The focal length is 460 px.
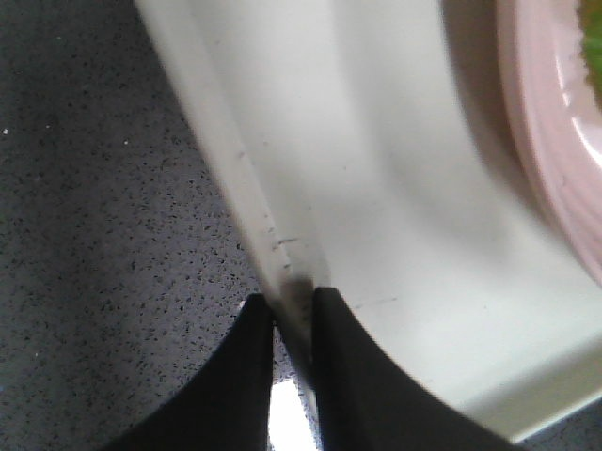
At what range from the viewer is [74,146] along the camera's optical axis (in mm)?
263

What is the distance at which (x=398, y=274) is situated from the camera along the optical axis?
13.1 cm

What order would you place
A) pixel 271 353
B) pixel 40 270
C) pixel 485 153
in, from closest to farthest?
pixel 271 353
pixel 485 153
pixel 40 270

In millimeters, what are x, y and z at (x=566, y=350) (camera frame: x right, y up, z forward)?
(87, -46, 147)

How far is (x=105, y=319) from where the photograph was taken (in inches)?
10.22

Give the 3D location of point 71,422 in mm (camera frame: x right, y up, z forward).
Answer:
(-119, -119, 255)

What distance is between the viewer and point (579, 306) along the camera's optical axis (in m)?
0.14

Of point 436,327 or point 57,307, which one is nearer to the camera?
point 436,327

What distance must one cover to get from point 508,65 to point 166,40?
80 mm

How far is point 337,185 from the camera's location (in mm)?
123

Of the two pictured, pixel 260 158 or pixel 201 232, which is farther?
pixel 201 232

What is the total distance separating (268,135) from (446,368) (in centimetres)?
8.8

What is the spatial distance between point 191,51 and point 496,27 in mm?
76

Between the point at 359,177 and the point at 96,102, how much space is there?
7.79 inches

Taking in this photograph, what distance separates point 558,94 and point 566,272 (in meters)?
0.06

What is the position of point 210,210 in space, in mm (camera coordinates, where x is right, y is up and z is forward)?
(-46, -3, 270)

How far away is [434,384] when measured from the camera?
0.464 feet

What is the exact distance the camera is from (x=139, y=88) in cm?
26.8

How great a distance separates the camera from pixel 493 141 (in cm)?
12.6

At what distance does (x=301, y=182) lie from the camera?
0.12 m

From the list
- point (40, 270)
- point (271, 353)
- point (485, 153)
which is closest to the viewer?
point (271, 353)

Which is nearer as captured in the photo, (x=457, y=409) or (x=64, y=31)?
(x=457, y=409)

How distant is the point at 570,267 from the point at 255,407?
11.3 centimetres
